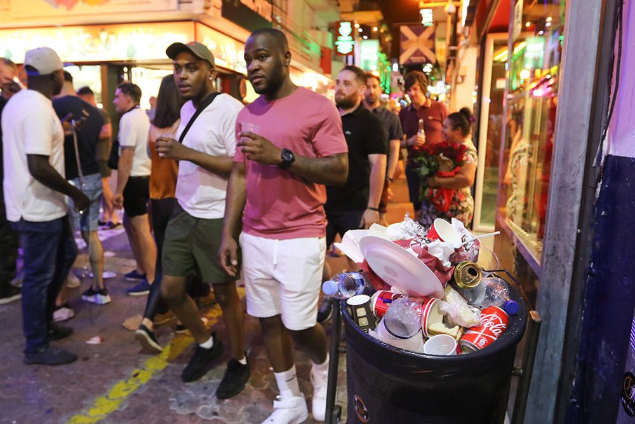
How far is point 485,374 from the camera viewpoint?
5.18 ft

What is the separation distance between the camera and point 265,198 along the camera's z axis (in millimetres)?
2643

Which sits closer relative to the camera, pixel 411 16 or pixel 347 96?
pixel 347 96

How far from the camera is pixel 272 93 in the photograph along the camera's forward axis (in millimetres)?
2613

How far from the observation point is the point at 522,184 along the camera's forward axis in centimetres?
359

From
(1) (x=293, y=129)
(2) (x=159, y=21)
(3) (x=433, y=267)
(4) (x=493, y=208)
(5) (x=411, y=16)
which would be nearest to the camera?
(3) (x=433, y=267)

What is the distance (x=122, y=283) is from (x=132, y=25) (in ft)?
23.2

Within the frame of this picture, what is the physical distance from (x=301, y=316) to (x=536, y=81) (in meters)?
2.35

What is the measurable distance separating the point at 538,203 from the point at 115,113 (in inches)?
393

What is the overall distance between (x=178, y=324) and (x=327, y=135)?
263 centimetres

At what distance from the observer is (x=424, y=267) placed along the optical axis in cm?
163

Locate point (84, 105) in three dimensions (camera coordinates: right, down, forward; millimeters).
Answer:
(-2420, -1103, 4797)

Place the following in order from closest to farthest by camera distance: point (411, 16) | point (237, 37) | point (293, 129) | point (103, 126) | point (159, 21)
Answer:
point (293, 129), point (103, 126), point (159, 21), point (237, 37), point (411, 16)

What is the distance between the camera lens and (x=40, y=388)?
10.8ft

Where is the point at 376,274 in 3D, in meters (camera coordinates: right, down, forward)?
(0.24, 0.26, 1.90)

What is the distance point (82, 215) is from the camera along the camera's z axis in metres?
4.55

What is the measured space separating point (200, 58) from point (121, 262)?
12.8ft

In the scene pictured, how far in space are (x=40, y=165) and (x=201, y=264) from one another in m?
1.39

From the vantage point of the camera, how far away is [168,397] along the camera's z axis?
3.20 meters

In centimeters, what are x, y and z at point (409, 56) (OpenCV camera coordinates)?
(277, -469, 1391)

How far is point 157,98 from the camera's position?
12.2 ft

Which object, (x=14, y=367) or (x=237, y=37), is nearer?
(x=14, y=367)

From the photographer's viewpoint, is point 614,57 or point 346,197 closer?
point 614,57
